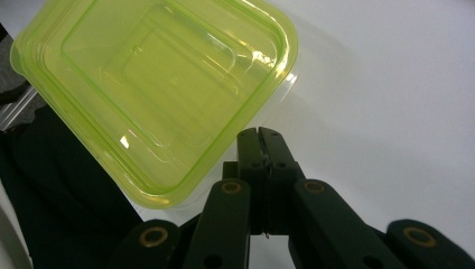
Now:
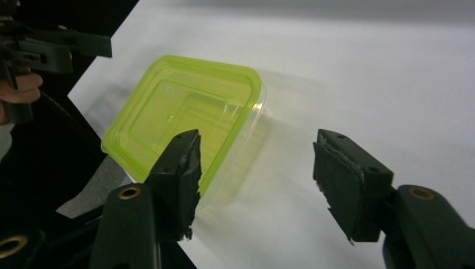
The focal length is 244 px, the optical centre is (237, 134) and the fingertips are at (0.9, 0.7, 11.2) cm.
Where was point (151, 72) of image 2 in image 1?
out of view
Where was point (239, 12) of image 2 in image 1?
out of view
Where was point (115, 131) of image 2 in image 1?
[37, 41]
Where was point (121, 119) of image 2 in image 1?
[45, 22]
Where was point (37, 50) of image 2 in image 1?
out of view
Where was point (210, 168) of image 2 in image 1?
[207, 151]
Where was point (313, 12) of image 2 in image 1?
out of view
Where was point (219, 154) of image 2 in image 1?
[224, 134]
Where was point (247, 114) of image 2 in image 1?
[273, 87]
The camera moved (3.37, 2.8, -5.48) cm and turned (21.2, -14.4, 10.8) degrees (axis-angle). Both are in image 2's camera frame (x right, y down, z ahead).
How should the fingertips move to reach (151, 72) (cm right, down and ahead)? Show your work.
Match in image 1: out of view, so can't triangulate
Depth by eye ≈ 24.4 cm
Right of the camera = (x - centre x) · depth / focal length = (151 - 237) · 24.4 / 244 = -8.6 cm
Down from the camera = (y - centre y) · depth / focal length = (72 - 134) · 24.4 / 244 = -6.2 cm
From the fingertips = (right, down, depth) - fingertips = (-8.6, -6.2, 24.4) - (0.9, 0.7, 11.2) = (-9.5, -6.9, 13.2) cm
Is that point where the fingertips would close? no
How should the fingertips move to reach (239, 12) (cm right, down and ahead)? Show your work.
Match in image 1: out of view, so can't triangulate
Depth by eye ≈ 29.4 cm
Right of the camera = (x - centre x) · depth / focal length = (239 - 237) · 29.4 / 244 = 0.2 cm
Down from the camera = (y - centre y) · depth / focal length = (12 - 134) · 29.4 / 244 = -14.7 cm
From the fingertips = (right, down, depth) - fingertips = (0.2, -14.7, 29.4) - (0.9, 0.7, 11.2) = (-0.7, -15.4, 18.2) cm
Is that point where the fingertips would close? no
